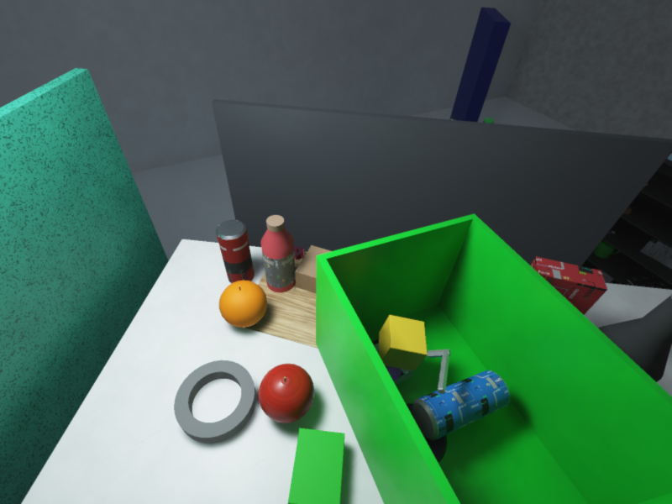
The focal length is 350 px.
1. Range to the bottle at [278, 255]?
621 millimeters
2. Distance of the can at [235, 250] from the lens?
631 millimeters
3. Estimate how far from the lens pixel [192, 178] is.
2607 millimeters
